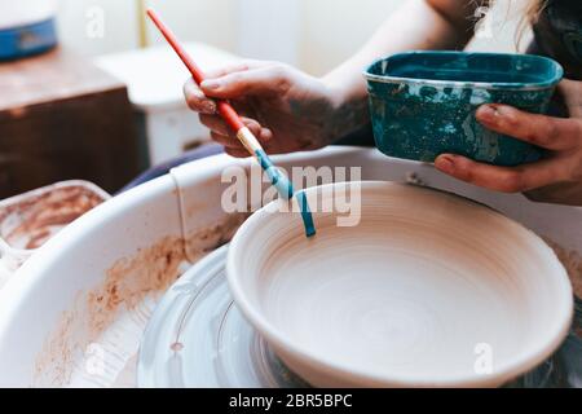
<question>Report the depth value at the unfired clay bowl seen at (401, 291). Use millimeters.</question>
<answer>705 millimeters</answer>
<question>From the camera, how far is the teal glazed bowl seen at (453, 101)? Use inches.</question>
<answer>25.9 inches</answer>
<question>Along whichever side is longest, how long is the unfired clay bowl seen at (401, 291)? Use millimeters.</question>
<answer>249 millimeters</answer>
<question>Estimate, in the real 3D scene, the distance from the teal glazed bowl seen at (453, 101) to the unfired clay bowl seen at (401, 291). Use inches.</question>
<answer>5.8 inches</answer>
